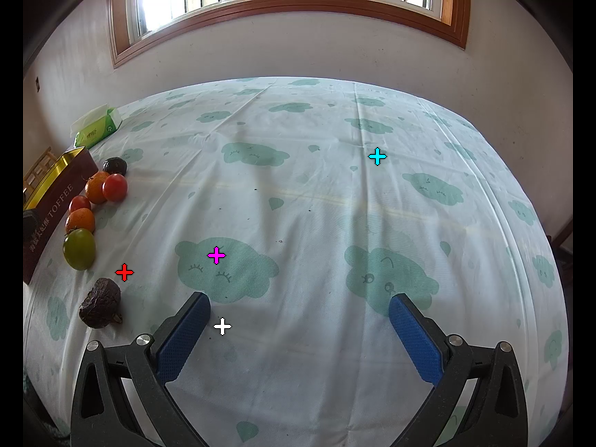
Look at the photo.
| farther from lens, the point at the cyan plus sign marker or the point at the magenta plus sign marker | The point at the cyan plus sign marker |
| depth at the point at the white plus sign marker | 104 mm |
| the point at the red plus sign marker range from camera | 119 mm |
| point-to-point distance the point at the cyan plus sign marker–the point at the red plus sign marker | 256 mm |
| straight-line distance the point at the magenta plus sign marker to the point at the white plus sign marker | 47 mm |
